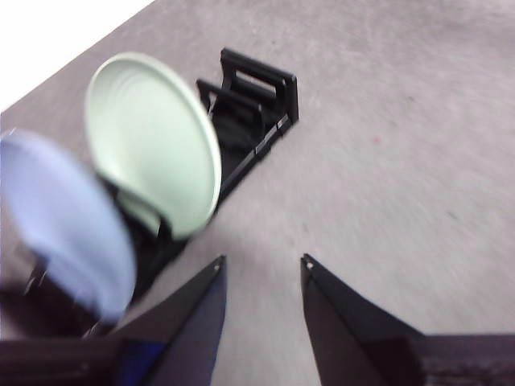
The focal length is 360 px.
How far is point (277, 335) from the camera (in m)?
0.36
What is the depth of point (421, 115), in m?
0.49
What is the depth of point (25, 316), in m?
0.35
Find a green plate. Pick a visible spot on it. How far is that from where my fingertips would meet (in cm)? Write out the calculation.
Where the fingertips would meet: pixel (263, 267), depth ≈ 13.3 cm
Green plate: pixel (153, 137), depth ≈ 40.3 cm
Ahead = object depth - fingertip depth = 40.3 - 13.3 = 27.0 cm
Right of the fingertips ≈ -12.1 cm
Down from the fingertips ≈ -8.9 cm
Total distance = √(ahead² + right² + down²) = √(27.0² + (-12.1)² + (-8.9)²) = 30.9 cm
